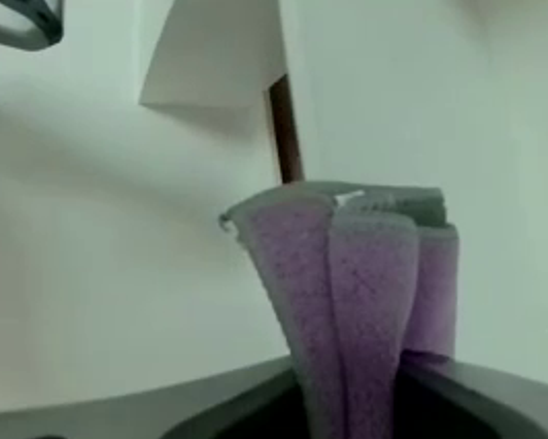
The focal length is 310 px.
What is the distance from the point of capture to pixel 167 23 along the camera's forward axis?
348mm

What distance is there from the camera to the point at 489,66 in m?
0.228

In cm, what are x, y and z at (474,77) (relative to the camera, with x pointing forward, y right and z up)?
(20.8, 16.3, 12.1)

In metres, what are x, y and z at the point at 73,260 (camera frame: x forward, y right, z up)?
(0.503, -0.337, -0.069)

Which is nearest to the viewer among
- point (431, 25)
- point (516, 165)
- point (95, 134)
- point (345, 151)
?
point (345, 151)

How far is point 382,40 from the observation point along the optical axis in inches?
5.97

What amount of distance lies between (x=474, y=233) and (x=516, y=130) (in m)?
0.143

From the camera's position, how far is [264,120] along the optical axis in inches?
26.75

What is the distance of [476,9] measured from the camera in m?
0.232

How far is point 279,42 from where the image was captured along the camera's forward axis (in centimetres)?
41.8

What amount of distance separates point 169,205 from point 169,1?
1.149 feet

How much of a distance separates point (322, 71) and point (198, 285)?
1.737ft

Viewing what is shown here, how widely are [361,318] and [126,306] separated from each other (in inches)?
21.45

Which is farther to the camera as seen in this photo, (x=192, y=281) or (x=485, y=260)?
(x=192, y=281)

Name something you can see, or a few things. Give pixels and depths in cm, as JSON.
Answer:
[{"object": "folded purple cloth", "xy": [357, 320], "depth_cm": 8.7}]

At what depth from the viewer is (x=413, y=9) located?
0.171 m

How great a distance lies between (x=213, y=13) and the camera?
33.9 cm
